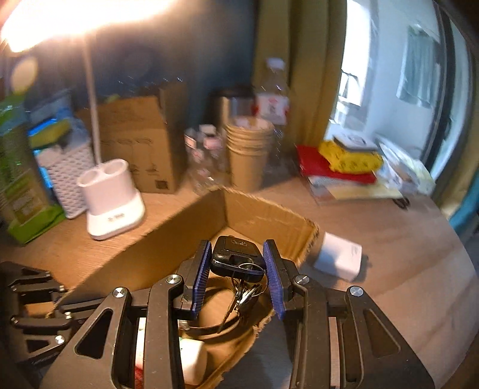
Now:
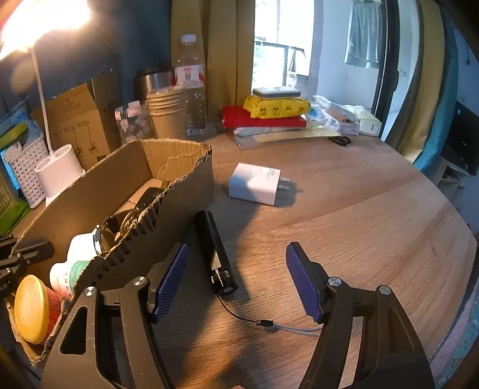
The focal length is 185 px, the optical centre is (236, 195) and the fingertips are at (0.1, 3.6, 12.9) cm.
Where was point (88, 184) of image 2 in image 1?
[159, 235]
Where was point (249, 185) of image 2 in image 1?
[337, 263]
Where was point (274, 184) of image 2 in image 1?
[357, 265]
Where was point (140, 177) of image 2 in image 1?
[215, 225]
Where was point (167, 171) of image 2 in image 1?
[251, 229]
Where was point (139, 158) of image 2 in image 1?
[218, 207]
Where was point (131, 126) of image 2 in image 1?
[208, 159]
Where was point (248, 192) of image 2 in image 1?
[332, 268]
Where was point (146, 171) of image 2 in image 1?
[222, 218]
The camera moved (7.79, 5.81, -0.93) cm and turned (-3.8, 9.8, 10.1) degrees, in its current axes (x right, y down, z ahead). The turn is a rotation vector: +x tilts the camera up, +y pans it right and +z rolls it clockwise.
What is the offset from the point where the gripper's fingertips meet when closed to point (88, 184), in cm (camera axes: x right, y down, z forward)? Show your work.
In image 1: (159, 235)
Lens distortion: too large to triangulate
Estimated depth ≈ 16.4 cm
Right of the camera ≈ -17.4 cm
Down from the camera ≈ -1.3 cm
From the fingertips = (right, down, depth) − fingertips = (-17.4, -1.3, 16.4) − (0.1, 3.6, 12.9) = (-17.5, -4.9, 3.5) cm
Between the fingers? no
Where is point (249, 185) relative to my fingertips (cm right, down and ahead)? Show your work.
In image 1: (337, 263)
Lens distortion: too large to triangulate
Estimated depth ≈ 20.8 cm
Right of the camera = (x − centre x) × depth ÷ focal length = (249 − 236) × 20.8 ÷ 185 = 1.5 cm
Down from the camera = (y − centre y) × depth ÷ focal length = (185 − 195) × 20.8 ÷ 185 = -1.1 cm
From the fingertips = (right, down, depth) − fingertips = (1.5, -1.1, 20.8) − (0.1, 3.6, 12.9) = (1.4, -4.7, 7.9) cm
Between the fingers? no
